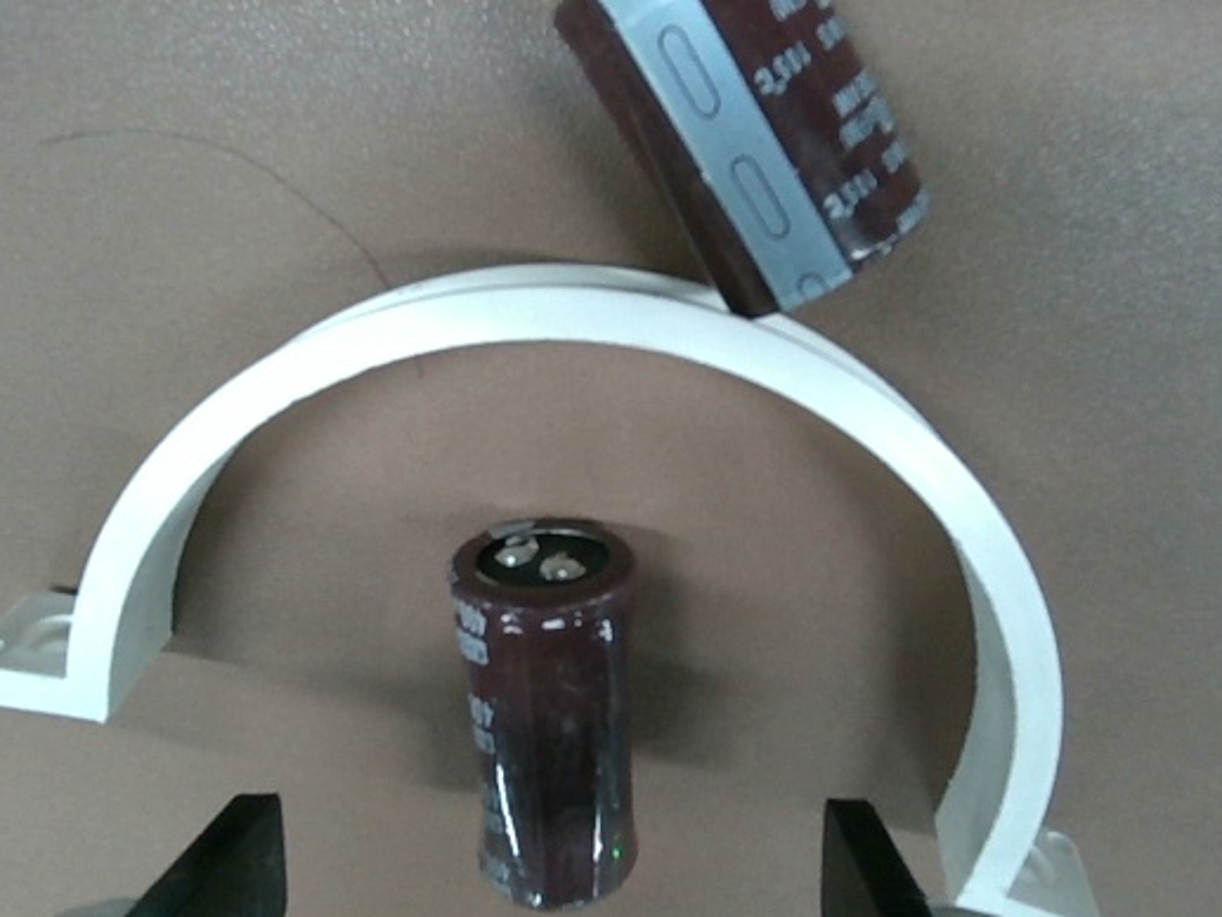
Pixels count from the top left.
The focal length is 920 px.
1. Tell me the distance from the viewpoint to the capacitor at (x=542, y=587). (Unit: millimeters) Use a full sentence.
In this image, the depth of the capacitor at (x=542, y=587) is roughly 140 millimeters.
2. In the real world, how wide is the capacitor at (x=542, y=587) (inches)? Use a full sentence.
The span of the capacitor at (x=542, y=587) from edge to edge is 1 inch.
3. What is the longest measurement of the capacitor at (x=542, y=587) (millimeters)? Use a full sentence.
The maximum extent of the capacitor at (x=542, y=587) is roughly 67 millimeters.
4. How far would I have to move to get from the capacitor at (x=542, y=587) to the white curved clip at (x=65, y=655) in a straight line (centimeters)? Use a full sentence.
The capacitor at (x=542, y=587) and the white curved clip at (x=65, y=655) are 8 centimeters apart.
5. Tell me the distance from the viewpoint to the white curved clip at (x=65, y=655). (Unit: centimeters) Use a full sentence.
The z-distance from the camera to the white curved clip at (x=65, y=655) is 15 centimeters.
